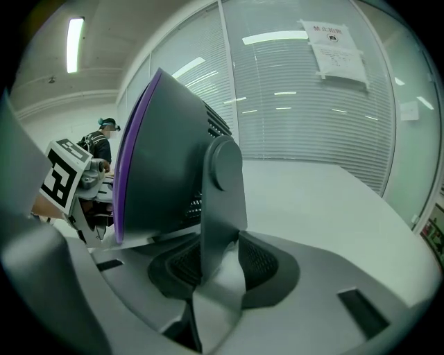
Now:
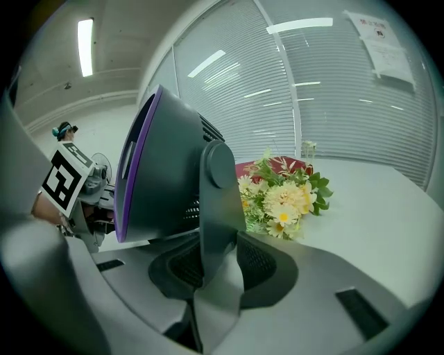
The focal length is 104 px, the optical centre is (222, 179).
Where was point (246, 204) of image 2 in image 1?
hidden
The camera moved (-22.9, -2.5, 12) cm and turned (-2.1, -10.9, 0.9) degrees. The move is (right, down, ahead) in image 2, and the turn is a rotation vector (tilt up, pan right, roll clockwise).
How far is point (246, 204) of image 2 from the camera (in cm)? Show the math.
Match in image 1: hidden, so can't triangulate
Depth ≈ 19.0 cm
